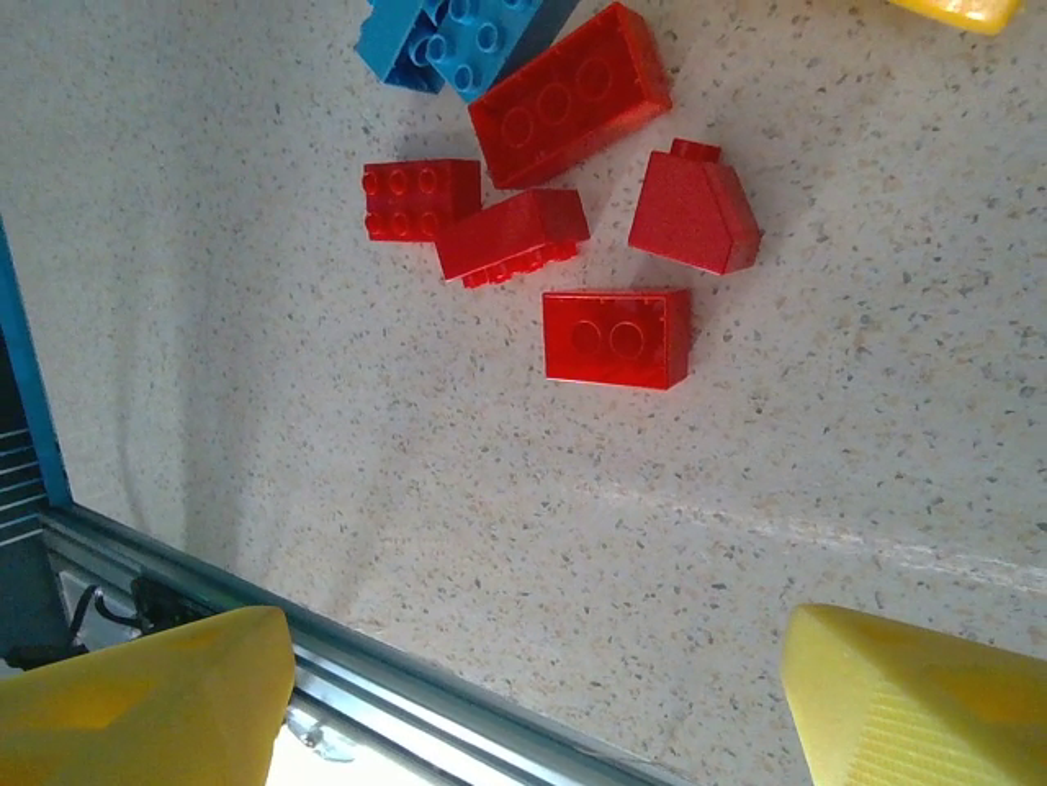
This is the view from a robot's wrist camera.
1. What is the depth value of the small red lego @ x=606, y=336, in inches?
It's roughly 8.7 inches from the lens.
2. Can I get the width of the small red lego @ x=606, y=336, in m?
About 0.031 metres, judging by the image.
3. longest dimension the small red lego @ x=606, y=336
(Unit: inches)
Estimated 2.0 inches.
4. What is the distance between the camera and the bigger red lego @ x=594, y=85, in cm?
Its depth is about 20.1 centimetres.
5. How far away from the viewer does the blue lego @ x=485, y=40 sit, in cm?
That's 22.1 centimetres.
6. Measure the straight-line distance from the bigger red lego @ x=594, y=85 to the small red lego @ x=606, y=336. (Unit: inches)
Roughly 3.1 inches in a straight line.
